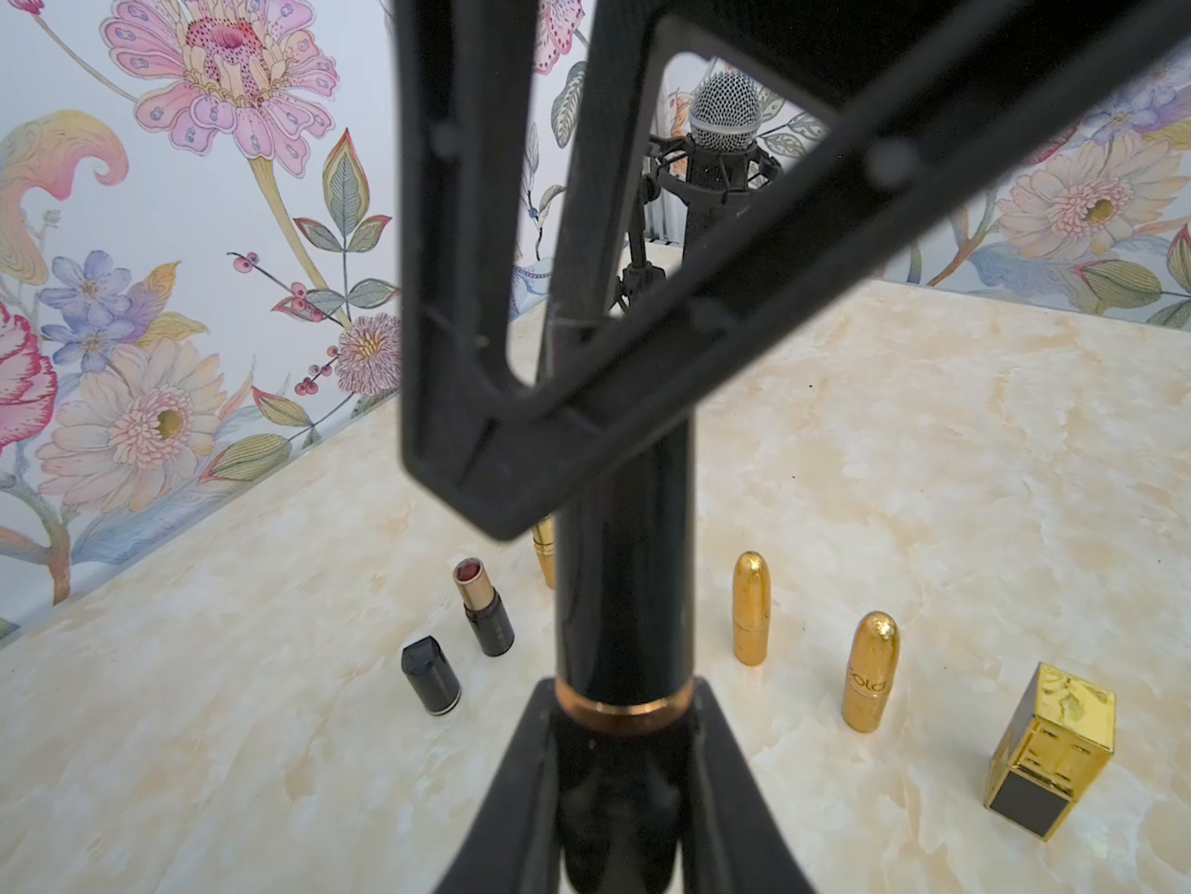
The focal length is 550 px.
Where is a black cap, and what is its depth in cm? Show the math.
Position in the image: (423, 663)
Endpoints: (413, 643), (449, 710)
Apparent span = √((449 − 413)² + (710 − 643)²) = 76 px
Physical span ≈ 4.2 cm
Distance = focal length × physical span / apparent span = 550 × 4.2 / 76 = 30.4 cm
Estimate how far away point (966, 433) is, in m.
0.417
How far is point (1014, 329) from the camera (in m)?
0.512
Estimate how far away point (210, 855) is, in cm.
26.1
